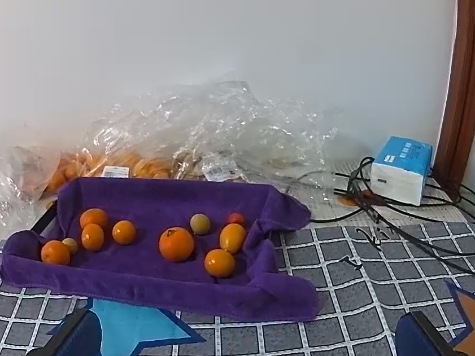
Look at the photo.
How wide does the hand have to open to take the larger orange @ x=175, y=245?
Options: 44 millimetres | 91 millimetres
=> 44 millimetres
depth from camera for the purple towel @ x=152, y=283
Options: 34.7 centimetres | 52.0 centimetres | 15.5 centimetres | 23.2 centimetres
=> 34.7 centimetres
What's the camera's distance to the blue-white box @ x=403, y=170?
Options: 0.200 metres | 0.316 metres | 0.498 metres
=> 0.498 metres
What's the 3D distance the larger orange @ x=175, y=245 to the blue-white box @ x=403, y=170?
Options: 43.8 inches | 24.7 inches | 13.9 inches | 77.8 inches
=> 13.9 inches
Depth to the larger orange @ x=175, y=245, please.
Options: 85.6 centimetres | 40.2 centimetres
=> 40.2 centimetres
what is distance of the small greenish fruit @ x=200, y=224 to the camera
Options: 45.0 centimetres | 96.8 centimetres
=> 45.0 centimetres
